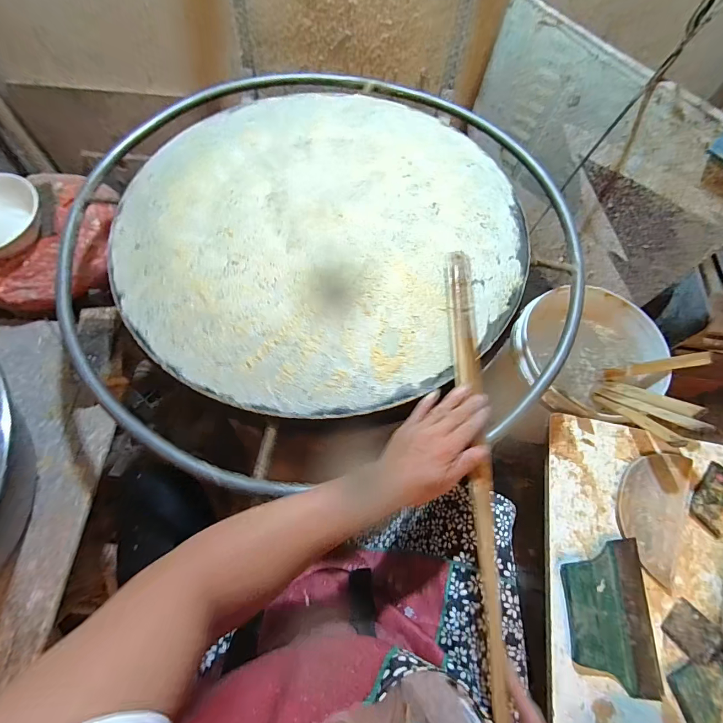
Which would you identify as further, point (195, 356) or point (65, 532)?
point (65, 532)

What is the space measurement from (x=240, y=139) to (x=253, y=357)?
430 millimetres

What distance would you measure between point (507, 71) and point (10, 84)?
1166mm

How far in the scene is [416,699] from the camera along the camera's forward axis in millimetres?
235

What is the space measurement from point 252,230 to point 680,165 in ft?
2.476

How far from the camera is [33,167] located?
1022 mm

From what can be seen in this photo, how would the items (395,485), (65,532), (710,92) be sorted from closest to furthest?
(395,485), (65,532), (710,92)

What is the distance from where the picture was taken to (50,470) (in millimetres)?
623

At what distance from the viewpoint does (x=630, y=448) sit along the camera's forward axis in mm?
635

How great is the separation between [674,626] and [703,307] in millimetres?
753

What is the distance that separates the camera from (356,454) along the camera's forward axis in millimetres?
665

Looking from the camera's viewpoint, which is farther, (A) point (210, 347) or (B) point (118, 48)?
(B) point (118, 48)

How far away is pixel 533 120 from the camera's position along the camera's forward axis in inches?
32.09

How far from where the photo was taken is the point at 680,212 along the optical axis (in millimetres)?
694

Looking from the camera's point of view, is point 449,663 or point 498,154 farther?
point 498,154

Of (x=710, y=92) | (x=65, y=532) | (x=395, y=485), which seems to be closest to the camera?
(x=395, y=485)

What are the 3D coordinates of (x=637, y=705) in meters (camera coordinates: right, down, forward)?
(0.371, 0.463, 0.500)

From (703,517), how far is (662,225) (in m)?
0.532

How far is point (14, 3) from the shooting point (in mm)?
780

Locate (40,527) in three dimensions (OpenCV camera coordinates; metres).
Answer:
(-0.511, 0.264, 0.592)

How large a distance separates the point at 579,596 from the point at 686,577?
0.184 metres

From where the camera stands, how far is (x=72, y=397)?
0.672 metres

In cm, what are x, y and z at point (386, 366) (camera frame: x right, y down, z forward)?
(3.3, 0.6, 49.1)
